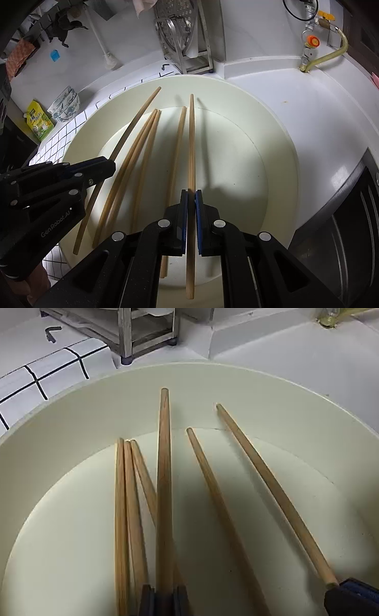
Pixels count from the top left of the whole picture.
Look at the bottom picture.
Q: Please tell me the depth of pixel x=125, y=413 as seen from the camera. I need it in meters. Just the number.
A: 0.213
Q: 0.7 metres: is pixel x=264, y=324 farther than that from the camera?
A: No.
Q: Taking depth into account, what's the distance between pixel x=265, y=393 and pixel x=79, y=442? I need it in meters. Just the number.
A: 0.135
